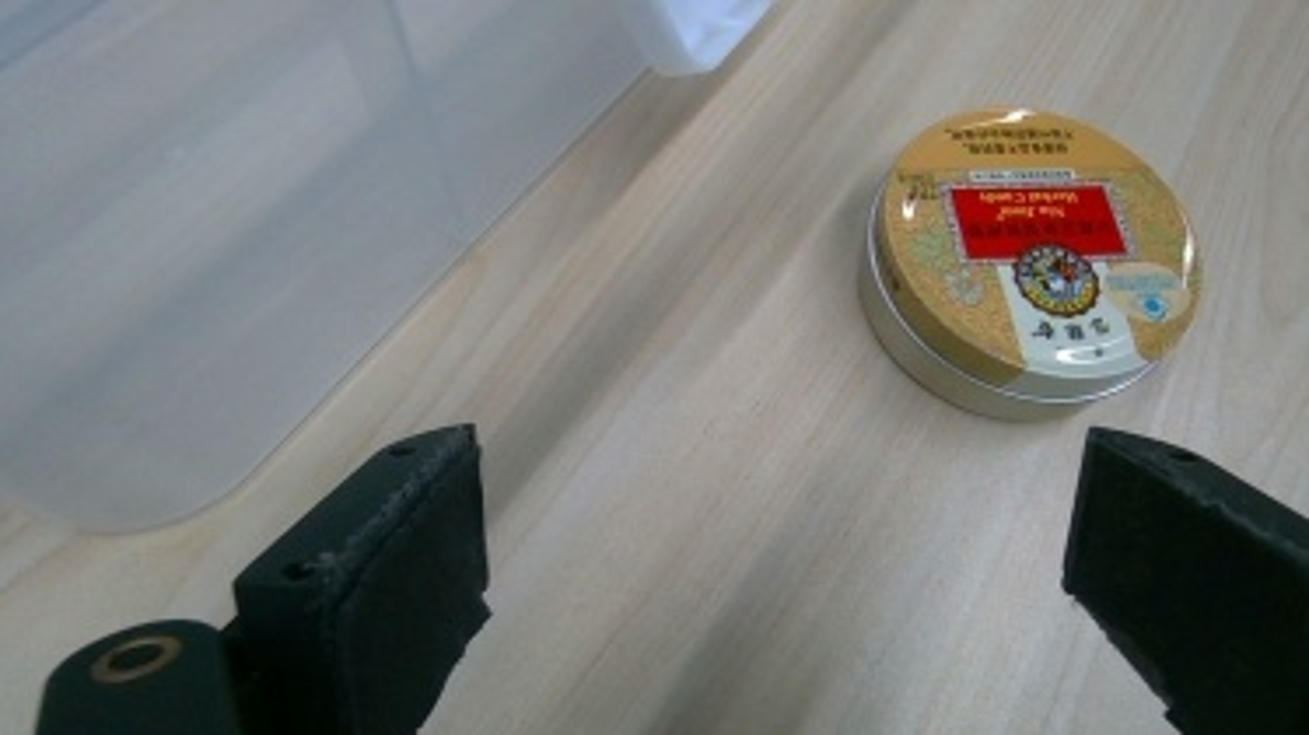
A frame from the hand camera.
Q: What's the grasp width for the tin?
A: roughly 6.7 centimeters
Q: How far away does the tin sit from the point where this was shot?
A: It's roughly 15.7 centimeters from the lens.
